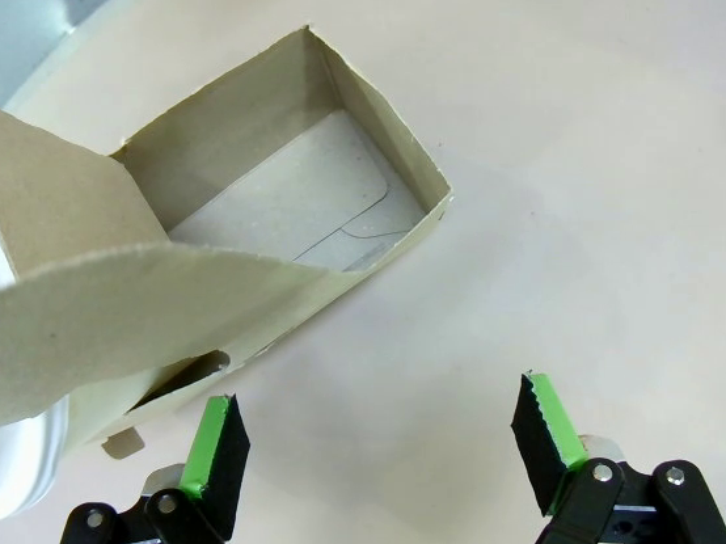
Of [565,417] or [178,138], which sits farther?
[178,138]

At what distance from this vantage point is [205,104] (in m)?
0.170

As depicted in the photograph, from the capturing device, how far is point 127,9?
0.273 metres

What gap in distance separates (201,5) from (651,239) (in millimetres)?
308

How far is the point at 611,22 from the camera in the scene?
0.235 meters

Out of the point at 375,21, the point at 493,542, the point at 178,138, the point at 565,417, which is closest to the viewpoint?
the point at 565,417

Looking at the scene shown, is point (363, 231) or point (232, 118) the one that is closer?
point (232, 118)

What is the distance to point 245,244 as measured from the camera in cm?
25.0

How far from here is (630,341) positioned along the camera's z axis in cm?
22.2

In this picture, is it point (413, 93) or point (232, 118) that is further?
point (413, 93)

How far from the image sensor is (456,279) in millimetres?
236

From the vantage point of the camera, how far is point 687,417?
0.704ft

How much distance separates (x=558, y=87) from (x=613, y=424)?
0.609 feet

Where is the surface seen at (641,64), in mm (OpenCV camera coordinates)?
(167, -124, 231)

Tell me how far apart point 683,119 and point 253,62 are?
239 millimetres

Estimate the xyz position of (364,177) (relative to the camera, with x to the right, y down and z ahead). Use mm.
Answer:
(1, -49, 245)

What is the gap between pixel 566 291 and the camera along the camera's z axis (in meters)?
0.229

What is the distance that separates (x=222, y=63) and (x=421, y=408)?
0.747 feet

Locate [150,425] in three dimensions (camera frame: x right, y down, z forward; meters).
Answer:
(-0.124, 0.089, 0.248)

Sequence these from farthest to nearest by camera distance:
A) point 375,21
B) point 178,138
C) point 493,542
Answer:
point 375,21
point 493,542
point 178,138

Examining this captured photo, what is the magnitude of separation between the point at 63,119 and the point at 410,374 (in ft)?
0.927

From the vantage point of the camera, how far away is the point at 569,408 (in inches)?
8.82

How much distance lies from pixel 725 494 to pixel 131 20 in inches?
19.61
